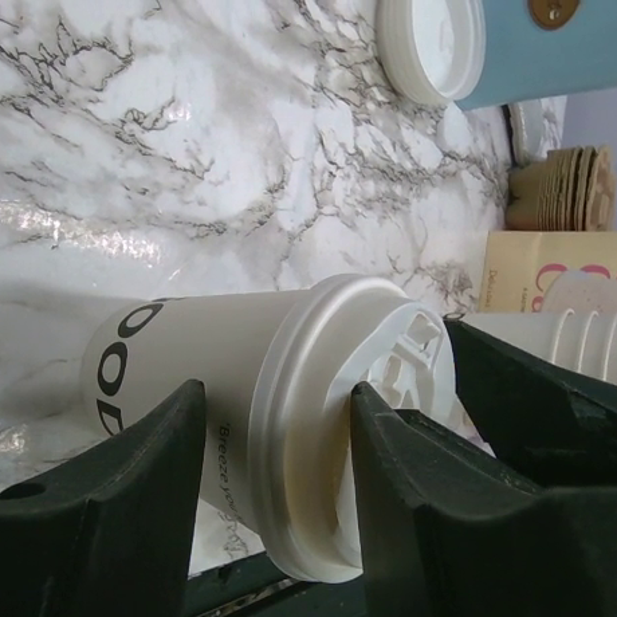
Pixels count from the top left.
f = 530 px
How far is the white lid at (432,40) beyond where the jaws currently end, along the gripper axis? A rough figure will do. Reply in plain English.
Roughly 30 centimetres.
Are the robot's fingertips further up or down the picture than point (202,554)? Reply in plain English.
The robot's fingertips are further up in the picture.
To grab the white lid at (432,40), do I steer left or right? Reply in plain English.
Right!
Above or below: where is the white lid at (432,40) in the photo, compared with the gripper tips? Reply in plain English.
In the photo, the white lid at (432,40) is above the gripper tips.
